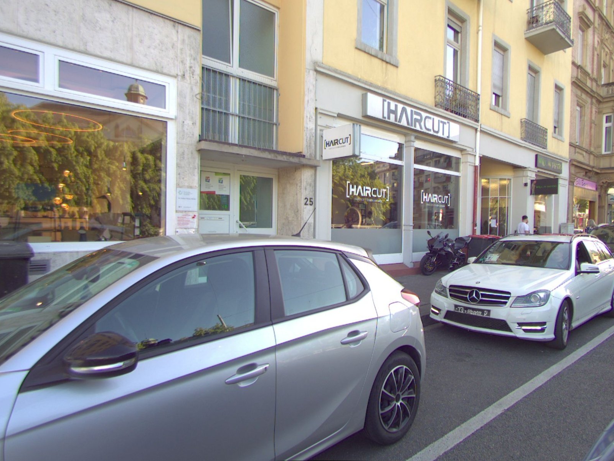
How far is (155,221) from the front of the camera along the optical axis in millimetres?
7116

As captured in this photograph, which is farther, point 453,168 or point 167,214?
point 453,168

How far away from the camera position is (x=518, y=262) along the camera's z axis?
556cm

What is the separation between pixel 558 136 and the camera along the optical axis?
1645 cm

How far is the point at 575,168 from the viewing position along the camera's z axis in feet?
58.1

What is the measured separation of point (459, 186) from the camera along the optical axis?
39.4 ft

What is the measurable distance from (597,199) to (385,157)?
1787cm

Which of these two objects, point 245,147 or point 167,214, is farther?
point 245,147

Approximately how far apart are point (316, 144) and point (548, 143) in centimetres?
1245

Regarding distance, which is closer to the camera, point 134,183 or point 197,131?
point 197,131

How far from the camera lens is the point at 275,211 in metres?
8.33

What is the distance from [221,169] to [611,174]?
73.2 feet

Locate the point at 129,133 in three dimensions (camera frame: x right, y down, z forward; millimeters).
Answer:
(-3876, -2053, 8505)

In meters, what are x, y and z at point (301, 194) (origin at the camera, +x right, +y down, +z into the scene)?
(-0.11, -0.71, 7.75)

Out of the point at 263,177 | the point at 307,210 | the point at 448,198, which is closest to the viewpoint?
the point at 307,210

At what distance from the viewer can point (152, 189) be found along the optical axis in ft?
23.9

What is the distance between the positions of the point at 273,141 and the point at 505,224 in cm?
1259

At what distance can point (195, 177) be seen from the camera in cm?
721

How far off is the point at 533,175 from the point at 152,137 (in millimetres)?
14174

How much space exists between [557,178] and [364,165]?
9.16 m

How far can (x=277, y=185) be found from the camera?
836 cm

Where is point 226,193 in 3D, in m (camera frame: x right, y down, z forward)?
(-1.59, -0.71, 7.56)

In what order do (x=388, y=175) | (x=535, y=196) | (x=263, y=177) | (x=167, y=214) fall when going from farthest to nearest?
(x=535, y=196) > (x=388, y=175) > (x=263, y=177) > (x=167, y=214)
